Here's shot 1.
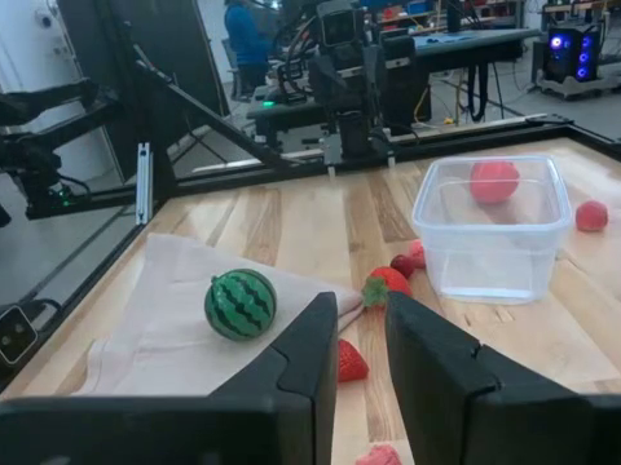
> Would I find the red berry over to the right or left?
Right.
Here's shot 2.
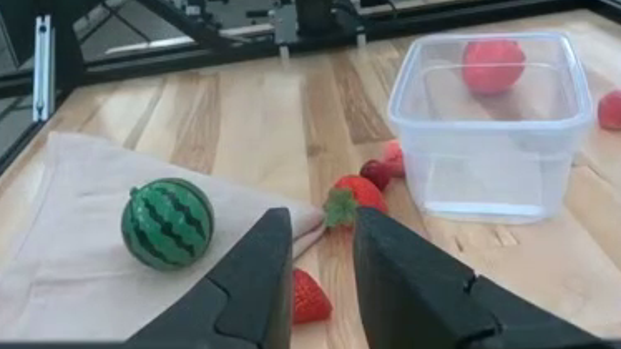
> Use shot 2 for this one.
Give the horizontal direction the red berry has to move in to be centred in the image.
Left.
